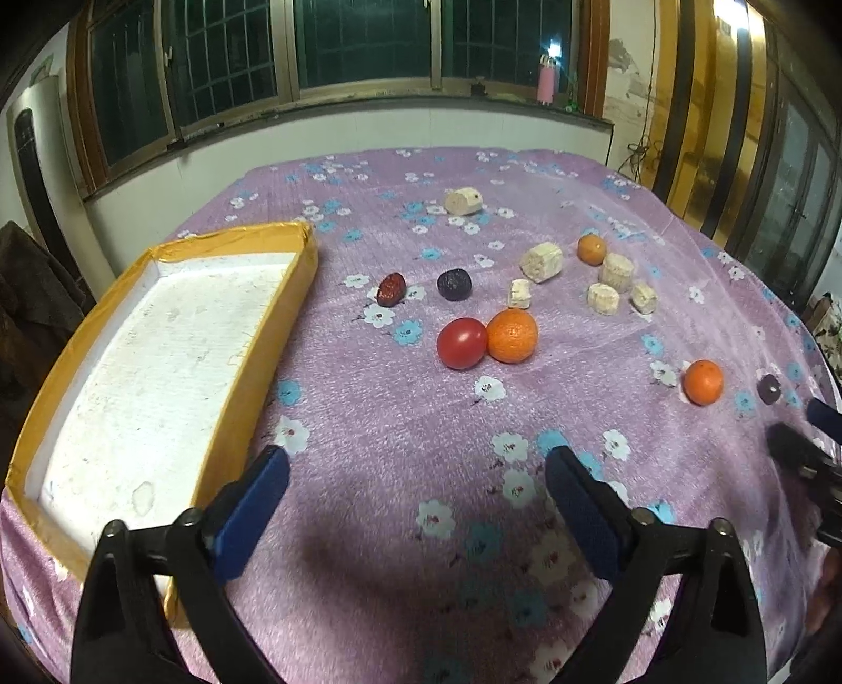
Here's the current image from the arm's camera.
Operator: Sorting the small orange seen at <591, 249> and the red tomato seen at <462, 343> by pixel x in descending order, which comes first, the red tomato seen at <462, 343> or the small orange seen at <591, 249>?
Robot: The small orange.
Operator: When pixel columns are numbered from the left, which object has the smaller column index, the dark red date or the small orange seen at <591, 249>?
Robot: The dark red date.
